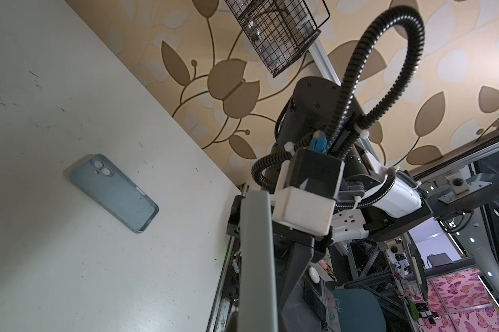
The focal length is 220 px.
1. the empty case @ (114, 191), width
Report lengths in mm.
Approximately 73 mm.
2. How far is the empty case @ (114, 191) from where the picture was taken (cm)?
I'd say 41.5 cm.
